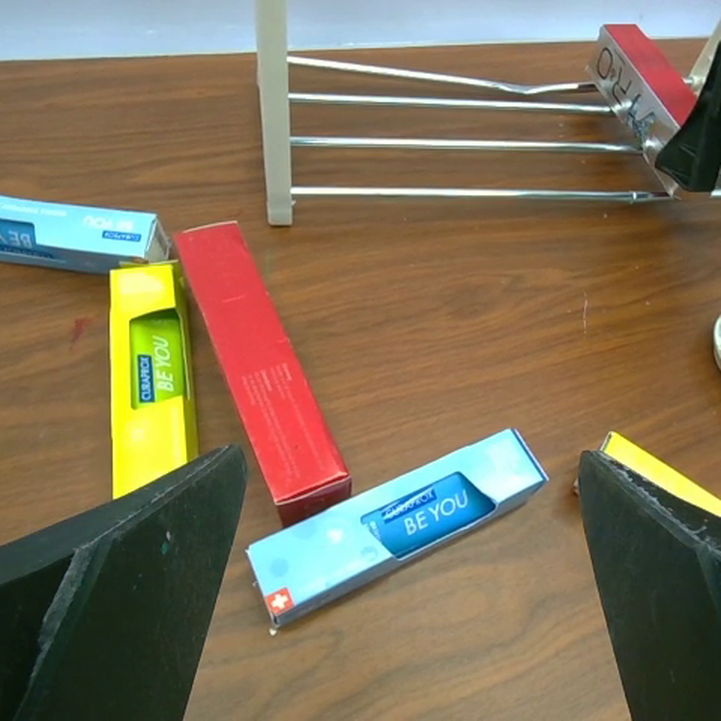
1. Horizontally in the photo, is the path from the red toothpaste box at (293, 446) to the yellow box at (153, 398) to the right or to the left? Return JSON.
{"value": "left"}
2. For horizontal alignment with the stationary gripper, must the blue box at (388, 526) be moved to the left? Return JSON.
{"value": false}
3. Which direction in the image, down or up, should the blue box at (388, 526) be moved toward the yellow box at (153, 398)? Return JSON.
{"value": "up"}
